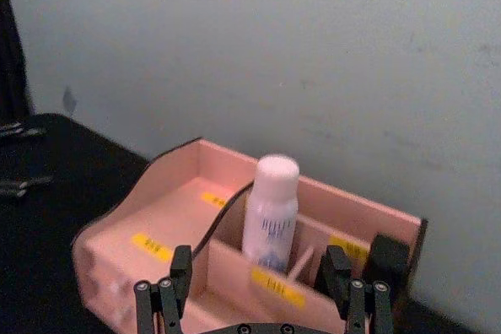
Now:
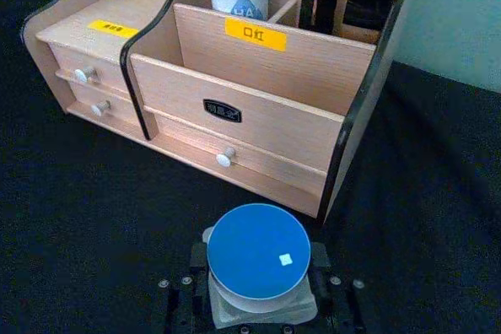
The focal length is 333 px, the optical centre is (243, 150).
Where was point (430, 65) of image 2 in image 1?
[433, 299]
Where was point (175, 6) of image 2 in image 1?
[210, 243]
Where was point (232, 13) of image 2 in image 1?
[259, 262]
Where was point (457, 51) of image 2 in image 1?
[457, 294]
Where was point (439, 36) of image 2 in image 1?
[440, 277]
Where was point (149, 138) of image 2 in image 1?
out of view
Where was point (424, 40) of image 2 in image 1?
[426, 276]
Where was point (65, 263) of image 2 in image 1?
out of view
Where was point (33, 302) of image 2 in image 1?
out of view
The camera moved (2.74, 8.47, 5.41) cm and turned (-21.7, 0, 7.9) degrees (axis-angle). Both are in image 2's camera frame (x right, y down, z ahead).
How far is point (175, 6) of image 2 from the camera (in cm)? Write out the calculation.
In image 1: (210, 243)
Lens distortion: small
Without the rotation = (210, 243) rotated by (21.7, 0, -7.9) degrees = (215, 118)
Shift in y = 118 - 6 = 112 px
Pixels from centre = 118 - 150 = -32 px
Depth = (focal length × move down - pixels from centre × move ahead) / shift = (333 × 8.47 - (-32) × 5.41) / 112 = (2820.51 - (-173.12)) / 112 = 2993.63 / 112 = 26.7 cm
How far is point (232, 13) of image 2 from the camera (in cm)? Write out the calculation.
In image 1: (259, 262)
Lens distortion: small
Without the rotation = (259, 262) rotated by (21.7, 0, -7.9) degrees = (264, 129)
Shift in y = 129 - 13 = 116 px
Pixels from centre = 129 - 150 = -21 px
Depth = (focal length × move down - pixels from centre × move ahead) / shift = (333 × 8.47 - (-21) × 5.41) / 116 = (2820.51 - (-113.61)) / 116 = 2934.12 / 116 = 25.3 cm
